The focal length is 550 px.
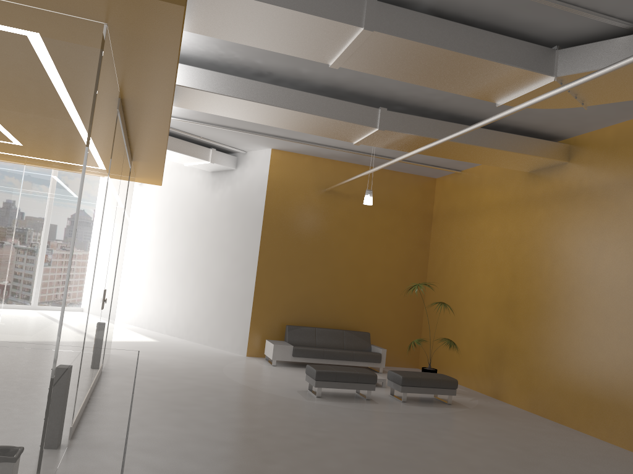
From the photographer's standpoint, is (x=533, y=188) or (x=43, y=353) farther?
(x=533, y=188)

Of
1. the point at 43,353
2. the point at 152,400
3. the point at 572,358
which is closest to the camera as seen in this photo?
the point at 43,353

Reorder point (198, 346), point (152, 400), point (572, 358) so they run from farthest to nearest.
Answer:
point (198, 346) > point (572, 358) > point (152, 400)

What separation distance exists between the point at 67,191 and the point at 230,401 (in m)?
4.54

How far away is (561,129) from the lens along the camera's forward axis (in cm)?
855

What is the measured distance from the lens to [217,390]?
7.90 metres

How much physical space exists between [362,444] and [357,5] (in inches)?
179

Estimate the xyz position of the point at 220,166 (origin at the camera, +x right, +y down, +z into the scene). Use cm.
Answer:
(-220, -162, 1254)

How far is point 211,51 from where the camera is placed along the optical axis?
277 inches

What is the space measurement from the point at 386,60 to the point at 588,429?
19.4 ft

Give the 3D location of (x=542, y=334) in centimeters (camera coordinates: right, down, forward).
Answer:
(367, 159, 891)

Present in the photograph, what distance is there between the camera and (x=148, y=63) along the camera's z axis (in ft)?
14.3

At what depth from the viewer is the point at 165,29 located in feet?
12.2

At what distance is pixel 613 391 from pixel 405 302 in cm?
562

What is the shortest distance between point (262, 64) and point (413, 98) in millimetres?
2234

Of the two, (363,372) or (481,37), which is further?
(363,372)

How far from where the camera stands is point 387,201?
1268cm

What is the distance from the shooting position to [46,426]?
348cm

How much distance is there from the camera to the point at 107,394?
696cm

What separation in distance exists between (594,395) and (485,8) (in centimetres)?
558

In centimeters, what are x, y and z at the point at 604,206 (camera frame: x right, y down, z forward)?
(422, -45, 802)

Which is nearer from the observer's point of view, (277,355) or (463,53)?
(463,53)

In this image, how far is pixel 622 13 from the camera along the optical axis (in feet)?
16.7
